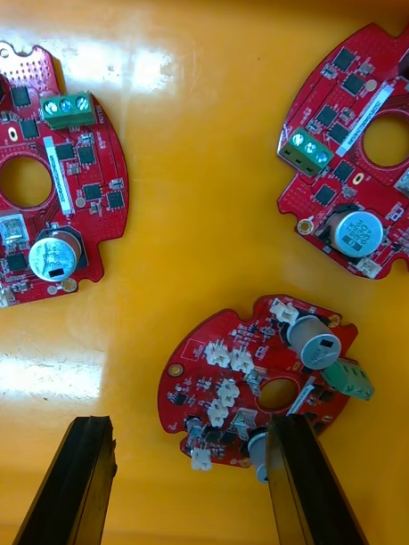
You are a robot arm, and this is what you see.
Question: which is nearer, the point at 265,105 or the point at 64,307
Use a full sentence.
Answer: Of the point at 265,105 and the point at 64,307, the one in front from the camera's view is the point at 265,105.

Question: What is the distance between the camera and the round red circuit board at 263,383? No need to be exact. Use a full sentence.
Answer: From where the picture was taken, the round red circuit board at 263,383 is about 15 centimeters away.

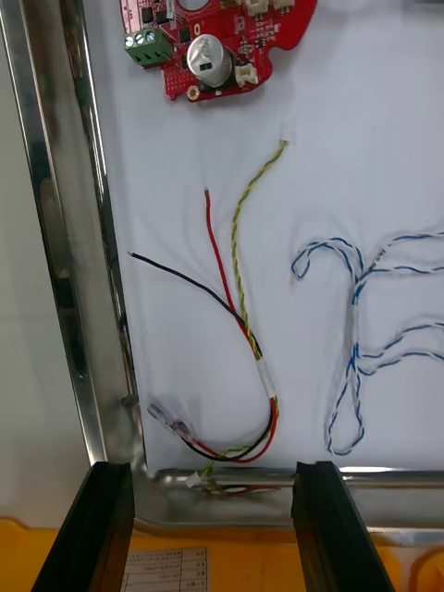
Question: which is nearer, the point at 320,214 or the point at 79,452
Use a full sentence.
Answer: Of the point at 320,214 and the point at 79,452, the one in front from the camera's view is the point at 320,214.

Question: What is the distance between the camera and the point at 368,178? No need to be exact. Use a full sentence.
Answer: From where the picture was taken, the point at 368,178 is about 17 centimeters away.

